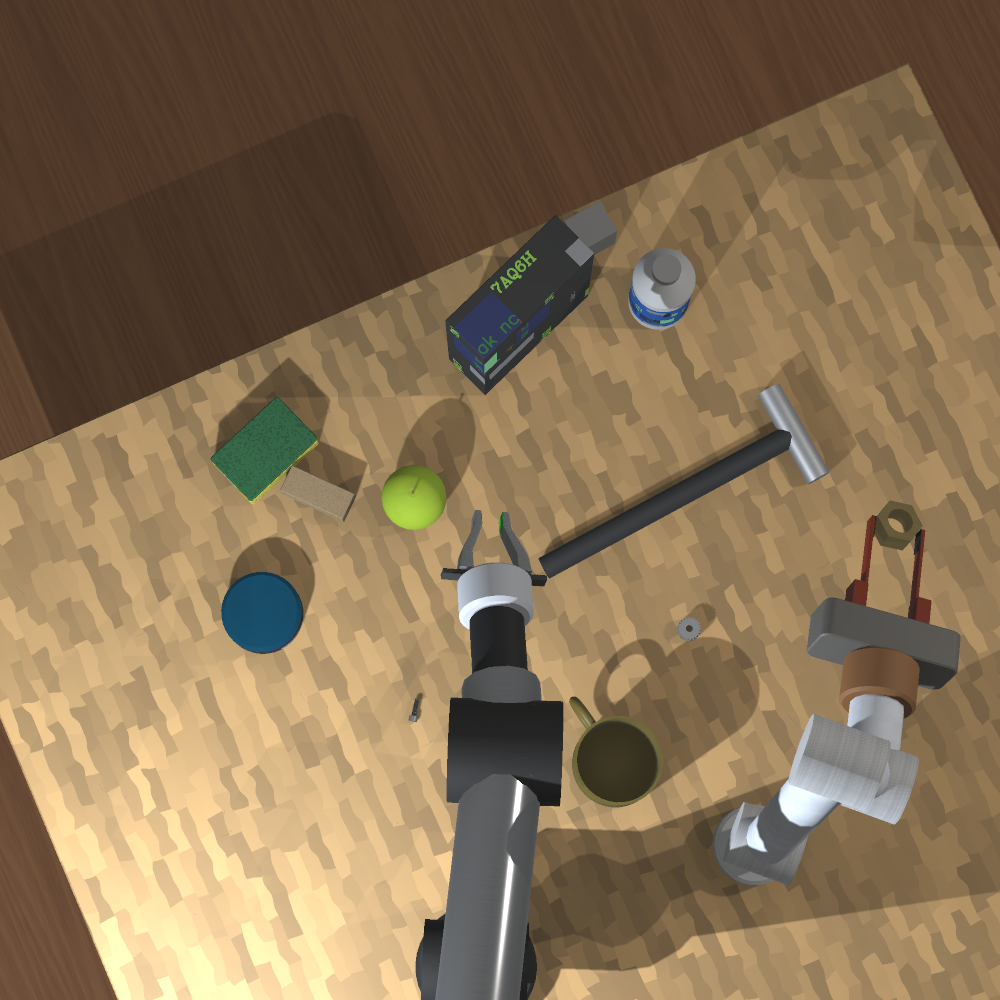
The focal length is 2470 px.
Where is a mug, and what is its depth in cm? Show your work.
Pixel: (615, 758)
Opposite edges: (615, 716), (619, 806)
Size in the image = √((619 − 615)² + (806 − 716)²) = 90 px
Real size ≈ 9.5 cm
Depth = focal length × real size / size in the image = 2470 × 9.5 / 90 = 260.7 cm
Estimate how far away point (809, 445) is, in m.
2.65
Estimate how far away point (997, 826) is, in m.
2.61
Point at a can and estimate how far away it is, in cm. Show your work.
Pixel: (262, 612)
Opposite edges: (233, 583), (291, 641)
Size in the image = √((291 − 233)² + (641 − 583)²) = 82 px
Real size ≈ 8.7 cm
Depth = focal length × real size / size in the image = 2470 × 8.7 / 82 = 262.1 cm
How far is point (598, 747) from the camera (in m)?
2.62
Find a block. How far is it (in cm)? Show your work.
Pixel: (593, 227)
Opposite edges: (581, 211), (603, 248)
Size in the image = √((603 − 581)² + (248 − 211)²) = 43 px
Real size ≈ 4.6 cm
Depth = focal length × real size / size in the image = 2470 × 4.6 / 43 = 264.2 cm
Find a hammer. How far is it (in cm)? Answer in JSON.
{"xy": [700, 483], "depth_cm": 263.8}
